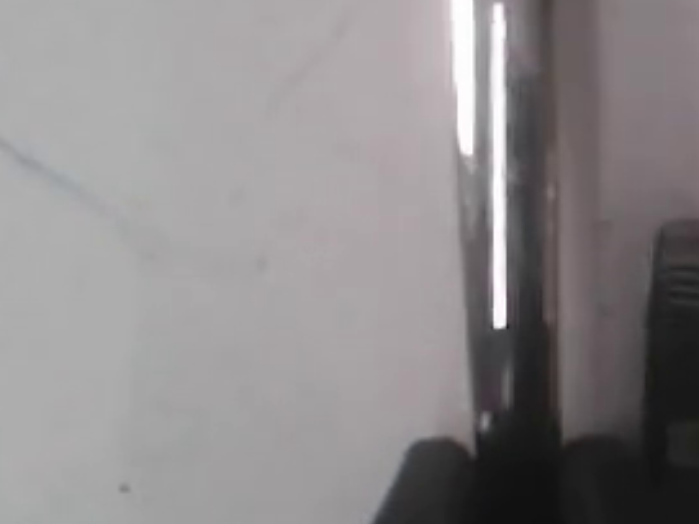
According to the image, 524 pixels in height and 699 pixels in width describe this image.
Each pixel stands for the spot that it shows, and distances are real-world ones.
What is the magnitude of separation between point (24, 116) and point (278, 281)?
29 mm

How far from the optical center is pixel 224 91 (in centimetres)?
12.6

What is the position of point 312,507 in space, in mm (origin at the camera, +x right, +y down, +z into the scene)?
(-4, 25, 131)

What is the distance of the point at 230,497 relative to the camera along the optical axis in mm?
132

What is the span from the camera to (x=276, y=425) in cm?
13.0

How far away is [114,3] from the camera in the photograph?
12.6cm

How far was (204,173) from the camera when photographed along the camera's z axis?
0.128m

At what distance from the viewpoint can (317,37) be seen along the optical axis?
124mm

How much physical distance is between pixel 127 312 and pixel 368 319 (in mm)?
24

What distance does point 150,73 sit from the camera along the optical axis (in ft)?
0.416

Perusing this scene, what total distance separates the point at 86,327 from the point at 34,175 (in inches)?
0.62

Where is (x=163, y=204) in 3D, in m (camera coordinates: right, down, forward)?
(-0.018, -0.006, 0.129)

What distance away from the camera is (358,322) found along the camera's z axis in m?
0.128

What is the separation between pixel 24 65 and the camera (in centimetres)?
12.9

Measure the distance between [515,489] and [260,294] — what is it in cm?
3.2

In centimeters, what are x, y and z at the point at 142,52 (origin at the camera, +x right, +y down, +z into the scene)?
(-2.0, -2.0, 12.7)

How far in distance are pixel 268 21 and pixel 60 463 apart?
0.050 meters
